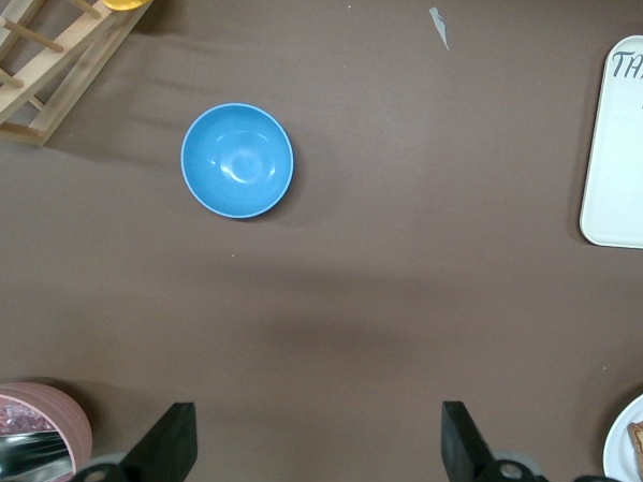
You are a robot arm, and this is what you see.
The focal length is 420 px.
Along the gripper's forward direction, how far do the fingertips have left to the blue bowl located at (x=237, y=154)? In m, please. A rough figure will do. 0.38m.
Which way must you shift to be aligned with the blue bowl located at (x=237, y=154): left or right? Left.
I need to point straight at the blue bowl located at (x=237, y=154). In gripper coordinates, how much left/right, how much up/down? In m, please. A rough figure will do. 0.13m to the left / 0.16m up.
